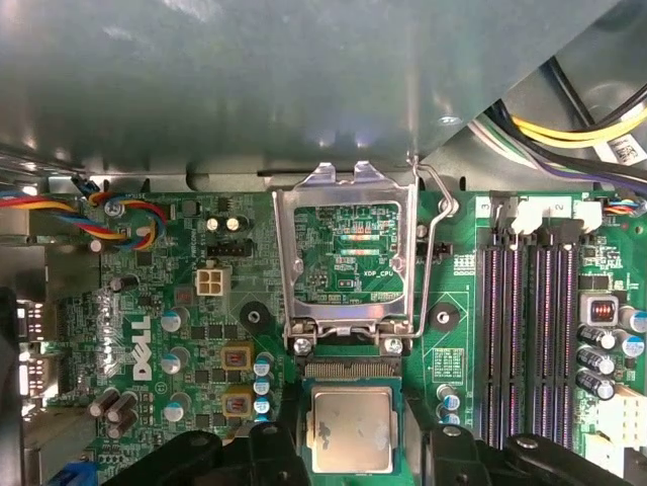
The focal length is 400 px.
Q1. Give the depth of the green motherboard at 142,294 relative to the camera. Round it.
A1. The green motherboard at 142,294 has a depth from the camera of 6 in.

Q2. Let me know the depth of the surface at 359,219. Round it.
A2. The range from the camera to the surface at 359,219 is 6 in.

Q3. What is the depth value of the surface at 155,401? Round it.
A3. The estimated depth of the surface at 155,401 from the camera is 6 in.

